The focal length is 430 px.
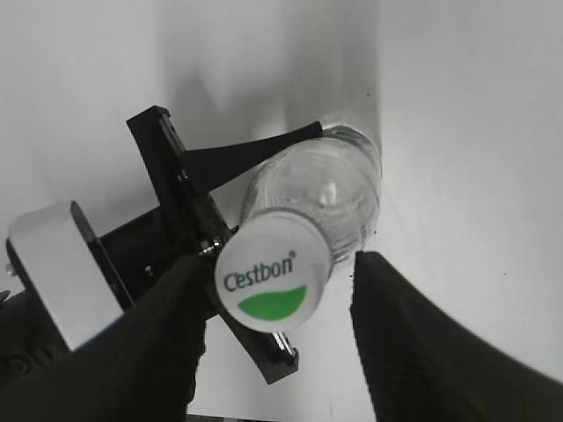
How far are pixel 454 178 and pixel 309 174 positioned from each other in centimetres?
13.9

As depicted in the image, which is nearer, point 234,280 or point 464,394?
point 464,394

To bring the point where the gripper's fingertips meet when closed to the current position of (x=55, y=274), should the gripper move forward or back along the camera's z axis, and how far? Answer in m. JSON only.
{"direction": "forward", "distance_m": 0.034}

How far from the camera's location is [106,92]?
313mm

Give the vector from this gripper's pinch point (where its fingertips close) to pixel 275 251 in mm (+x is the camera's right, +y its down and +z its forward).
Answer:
(-1, -9, 6)

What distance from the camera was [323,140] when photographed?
195 millimetres

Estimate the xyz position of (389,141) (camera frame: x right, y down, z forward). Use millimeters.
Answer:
(67, -34, 274)

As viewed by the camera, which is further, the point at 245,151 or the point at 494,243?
the point at 494,243

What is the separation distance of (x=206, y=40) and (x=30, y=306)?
187mm

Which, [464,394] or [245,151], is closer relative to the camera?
[464,394]

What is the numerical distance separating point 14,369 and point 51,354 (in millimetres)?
19

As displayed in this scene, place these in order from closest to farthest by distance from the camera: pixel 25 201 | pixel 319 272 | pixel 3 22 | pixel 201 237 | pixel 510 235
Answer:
pixel 319 272 < pixel 201 237 < pixel 510 235 < pixel 3 22 < pixel 25 201

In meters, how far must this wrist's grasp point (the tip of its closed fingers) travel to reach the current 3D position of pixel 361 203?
0.07

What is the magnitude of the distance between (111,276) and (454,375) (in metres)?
0.14

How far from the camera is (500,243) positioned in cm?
27.5

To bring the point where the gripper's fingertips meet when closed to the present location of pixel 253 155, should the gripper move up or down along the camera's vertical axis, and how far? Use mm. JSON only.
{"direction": "up", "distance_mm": 46}

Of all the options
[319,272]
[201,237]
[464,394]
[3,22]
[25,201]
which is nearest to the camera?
[464,394]

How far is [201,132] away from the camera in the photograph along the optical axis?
0.996 ft

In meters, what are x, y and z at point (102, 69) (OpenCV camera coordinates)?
(-0.128, -0.089, 0.308)

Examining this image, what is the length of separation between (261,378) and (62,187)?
0.725 ft

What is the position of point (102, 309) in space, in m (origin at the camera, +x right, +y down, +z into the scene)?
(-0.066, 0.042, 0.158)

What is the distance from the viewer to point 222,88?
291mm

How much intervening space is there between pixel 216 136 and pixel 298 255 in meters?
0.19

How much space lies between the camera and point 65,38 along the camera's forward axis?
30.8cm

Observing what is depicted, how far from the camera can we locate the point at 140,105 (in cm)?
30.9

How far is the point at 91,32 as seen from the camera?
0.992 feet

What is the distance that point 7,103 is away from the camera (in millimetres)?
335
